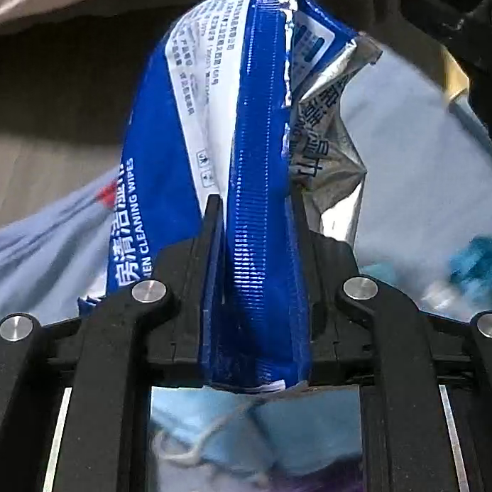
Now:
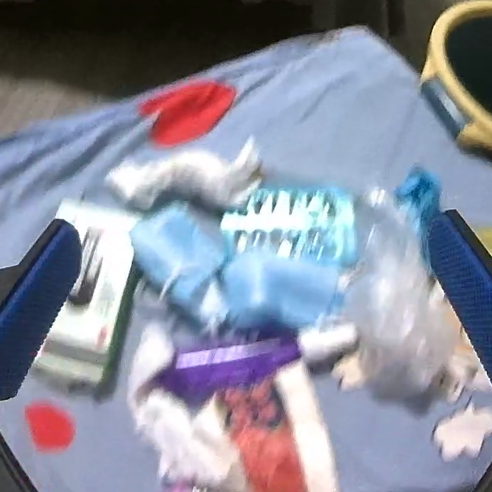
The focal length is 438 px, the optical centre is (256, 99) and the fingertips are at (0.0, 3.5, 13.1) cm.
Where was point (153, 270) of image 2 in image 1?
[174, 428]
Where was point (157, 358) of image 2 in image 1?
out of view
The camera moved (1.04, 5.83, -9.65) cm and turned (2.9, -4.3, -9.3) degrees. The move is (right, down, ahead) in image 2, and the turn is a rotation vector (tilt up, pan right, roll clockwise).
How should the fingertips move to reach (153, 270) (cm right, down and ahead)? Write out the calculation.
Same point in image 1: (174, 428)
Lens distortion: too large to triangulate
Depth by eye ~ 26.9 cm
Right of the camera ~ -6.8 cm
Down from the camera ~ 11.4 cm
From the fingertips = (right, down, depth) - fingertips = (-6.8, 11.4, 26.9) - (0.0, 3.5, 13.1) = (-6.8, 7.9, 13.8) cm
If I closed now, would that point be between the fingertips? no
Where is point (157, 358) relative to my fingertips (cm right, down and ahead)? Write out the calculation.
Same point in image 1: out of view, so can't triangulate
Depth by eye ~ 21.9 cm
Right of the camera ~ -5.8 cm
Down from the camera ~ 15.1 cm
From the fingertips = (right, down, depth) - fingertips = (-5.8, 15.1, 21.9) - (0.0, 3.5, 13.1) = (-5.8, 11.6, 8.8) cm
If I closed now, would that point be between the fingertips? no
